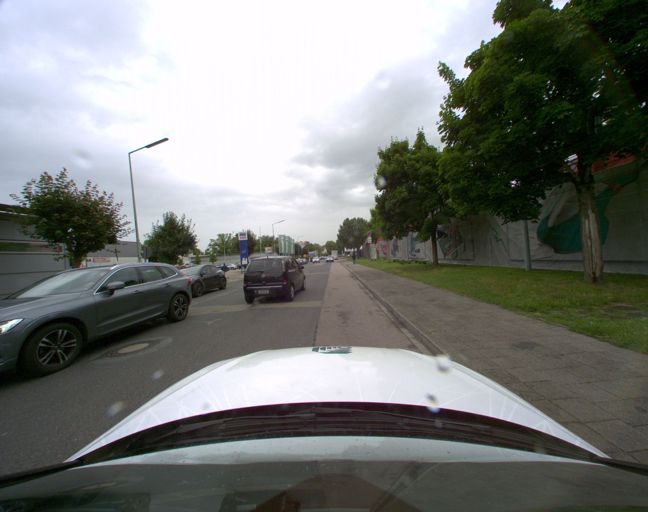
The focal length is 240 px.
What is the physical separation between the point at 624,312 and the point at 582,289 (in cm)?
188

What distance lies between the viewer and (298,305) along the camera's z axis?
25.1 ft

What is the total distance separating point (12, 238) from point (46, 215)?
3391 mm

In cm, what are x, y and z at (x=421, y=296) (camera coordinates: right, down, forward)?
(286, 127, 743)

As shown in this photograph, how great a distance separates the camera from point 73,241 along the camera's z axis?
12129 mm

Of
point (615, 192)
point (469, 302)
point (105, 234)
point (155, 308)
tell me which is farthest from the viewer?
point (105, 234)

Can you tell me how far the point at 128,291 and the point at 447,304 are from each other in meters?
7.26

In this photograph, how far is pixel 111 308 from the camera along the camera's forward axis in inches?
183

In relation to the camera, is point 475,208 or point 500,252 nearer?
point 475,208

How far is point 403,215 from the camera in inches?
597

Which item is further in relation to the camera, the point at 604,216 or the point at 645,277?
the point at 604,216

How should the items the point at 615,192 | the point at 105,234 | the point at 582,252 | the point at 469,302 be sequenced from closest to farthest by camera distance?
the point at 469,302 < the point at 582,252 < the point at 615,192 < the point at 105,234

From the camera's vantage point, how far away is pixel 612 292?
5372mm

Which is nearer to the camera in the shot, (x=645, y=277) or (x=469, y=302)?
(x=469, y=302)

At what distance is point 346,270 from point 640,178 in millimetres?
19900

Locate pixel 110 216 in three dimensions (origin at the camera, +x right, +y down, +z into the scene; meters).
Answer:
(-12.37, -2.13, 13.72)

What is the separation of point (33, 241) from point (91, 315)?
15.2m

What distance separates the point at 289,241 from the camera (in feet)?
185

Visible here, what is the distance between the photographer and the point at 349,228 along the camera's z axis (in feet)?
196

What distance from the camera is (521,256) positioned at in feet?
38.2

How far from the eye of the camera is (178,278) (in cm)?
678

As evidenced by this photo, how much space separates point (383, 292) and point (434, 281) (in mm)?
2345

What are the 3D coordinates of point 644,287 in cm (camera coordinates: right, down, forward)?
(724, 74, 556)
